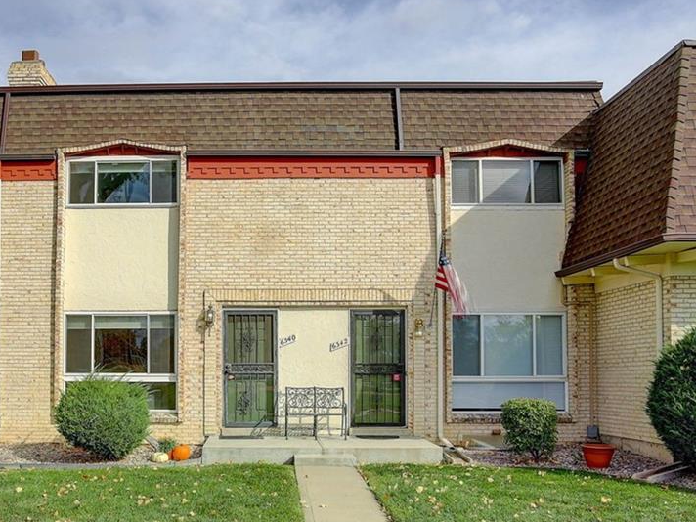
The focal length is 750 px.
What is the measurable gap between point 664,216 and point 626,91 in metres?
3.97

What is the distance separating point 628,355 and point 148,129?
9.52 m

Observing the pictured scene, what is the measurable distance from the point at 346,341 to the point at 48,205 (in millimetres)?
6147

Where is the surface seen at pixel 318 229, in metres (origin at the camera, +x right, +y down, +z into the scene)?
(-0.61, -0.55, 14.06)

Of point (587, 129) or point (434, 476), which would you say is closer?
point (434, 476)

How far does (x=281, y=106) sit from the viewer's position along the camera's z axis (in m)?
15.0

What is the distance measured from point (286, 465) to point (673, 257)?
21.7 feet

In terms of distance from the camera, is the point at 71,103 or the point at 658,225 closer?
the point at 658,225

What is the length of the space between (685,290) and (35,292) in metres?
11.0

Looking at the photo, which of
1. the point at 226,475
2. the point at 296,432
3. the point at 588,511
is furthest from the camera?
the point at 296,432

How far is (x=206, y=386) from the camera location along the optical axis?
13344 mm

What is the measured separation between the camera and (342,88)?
50.2 feet

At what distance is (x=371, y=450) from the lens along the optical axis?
11.7m

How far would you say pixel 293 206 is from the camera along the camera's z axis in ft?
46.3

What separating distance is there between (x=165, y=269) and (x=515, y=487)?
24.6 ft

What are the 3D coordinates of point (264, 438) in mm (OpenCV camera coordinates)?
(-1454, 3052, 12584)

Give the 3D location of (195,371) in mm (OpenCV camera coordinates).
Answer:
(-2798, 2028, 13365)

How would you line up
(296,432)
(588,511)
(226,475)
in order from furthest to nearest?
(296,432) → (226,475) → (588,511)

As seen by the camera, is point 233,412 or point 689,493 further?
point 233,412

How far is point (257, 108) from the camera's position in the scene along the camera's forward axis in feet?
49.0

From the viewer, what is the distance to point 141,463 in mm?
11300

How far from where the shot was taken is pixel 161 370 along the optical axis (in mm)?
13497

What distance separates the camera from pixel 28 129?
14.3 m
